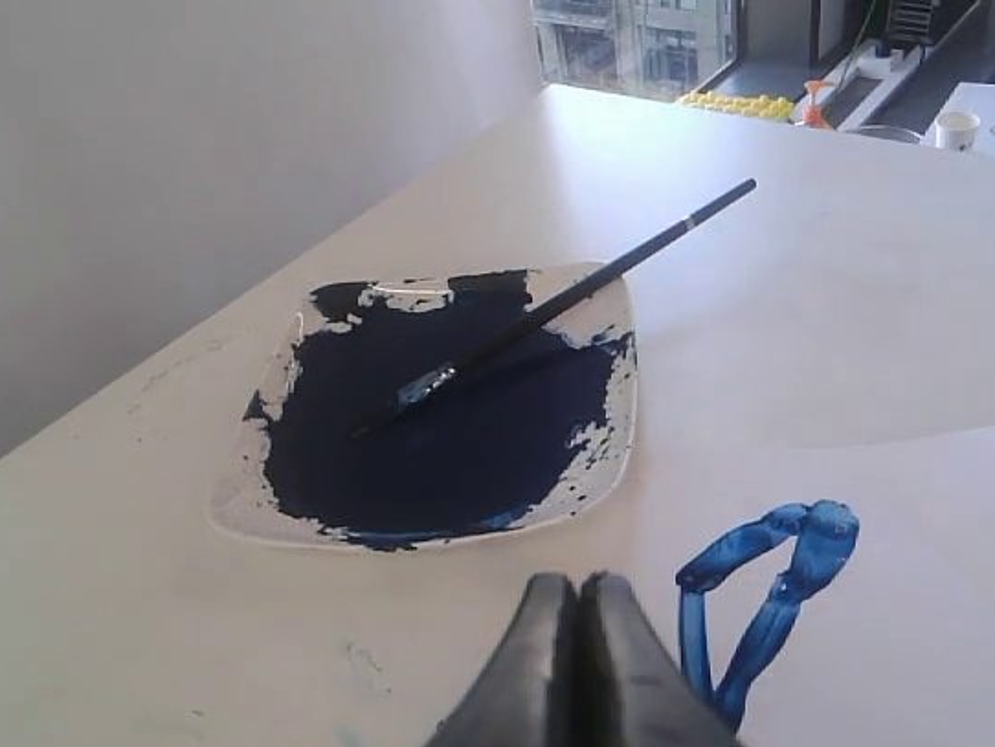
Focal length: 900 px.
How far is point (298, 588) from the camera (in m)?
0.463
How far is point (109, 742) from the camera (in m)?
0.409
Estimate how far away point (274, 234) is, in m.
0.752
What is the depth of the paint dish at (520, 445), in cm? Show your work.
Real size ≈ 23.0 cm
Edge pixels: (241, 426), (633, 396)
Size in pixels = sqrt((633 - 241)^2 + (426 - 396)^2) = 393 px
Depth = focal length * real size / size in pixels = 900 * 23.0 / 393 = 52.7 cm
